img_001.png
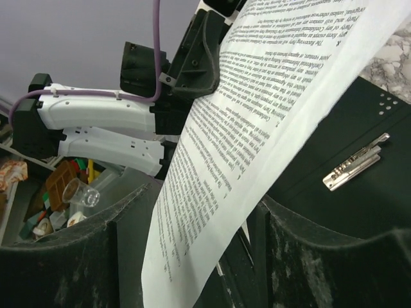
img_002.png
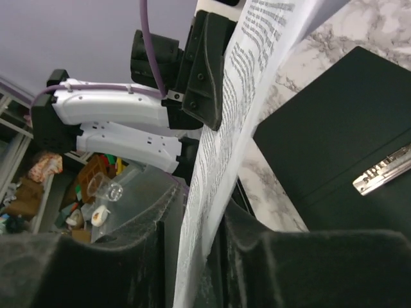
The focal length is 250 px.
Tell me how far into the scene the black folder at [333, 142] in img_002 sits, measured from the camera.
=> 0.480m
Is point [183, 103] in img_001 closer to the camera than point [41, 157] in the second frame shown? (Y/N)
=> Y
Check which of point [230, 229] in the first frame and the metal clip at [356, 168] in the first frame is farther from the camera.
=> the metal clip at [356, 168] in the first frame
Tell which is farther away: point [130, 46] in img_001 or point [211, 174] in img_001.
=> point [130, 46] in img_001
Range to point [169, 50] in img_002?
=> 0.316m
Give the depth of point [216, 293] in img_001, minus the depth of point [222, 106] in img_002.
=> 0.272m
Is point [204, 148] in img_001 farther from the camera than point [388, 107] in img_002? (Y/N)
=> N
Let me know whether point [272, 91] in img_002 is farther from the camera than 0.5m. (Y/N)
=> Y
